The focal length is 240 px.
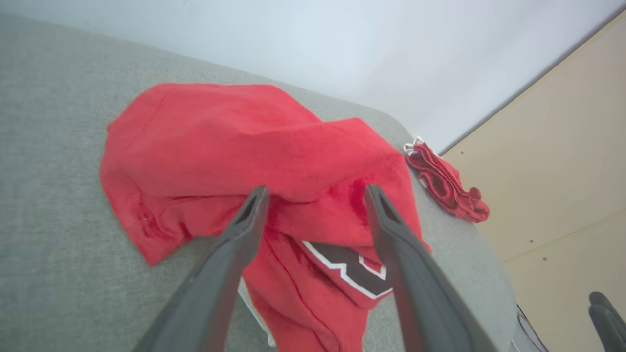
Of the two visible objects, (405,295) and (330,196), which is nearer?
(405,295)

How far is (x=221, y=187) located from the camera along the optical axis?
0.118 metres

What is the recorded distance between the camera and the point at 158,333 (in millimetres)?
53

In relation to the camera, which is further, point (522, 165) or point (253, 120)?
point (522, 165)

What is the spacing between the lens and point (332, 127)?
4.77 inches

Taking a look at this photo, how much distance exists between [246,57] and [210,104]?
0.394 meters

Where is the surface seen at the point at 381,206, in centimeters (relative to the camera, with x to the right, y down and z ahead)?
(2.7, 0.8, 9.3)

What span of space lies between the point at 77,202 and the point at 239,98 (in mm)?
111

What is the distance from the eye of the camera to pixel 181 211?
0.133 meters

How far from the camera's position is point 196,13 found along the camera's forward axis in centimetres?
37.8

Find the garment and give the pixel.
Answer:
[254, 142]

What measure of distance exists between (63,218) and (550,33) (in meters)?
1.248

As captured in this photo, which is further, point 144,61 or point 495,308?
point 495,308

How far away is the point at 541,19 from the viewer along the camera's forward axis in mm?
671

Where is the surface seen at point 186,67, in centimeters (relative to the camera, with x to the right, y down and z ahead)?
(-14.1, -13.3, 25.8)

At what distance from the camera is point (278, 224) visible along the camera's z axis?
124mm

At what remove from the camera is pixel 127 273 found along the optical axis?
12.4 centimetres

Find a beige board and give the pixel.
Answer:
(562, 146)

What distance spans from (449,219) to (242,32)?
49.9 centimetres
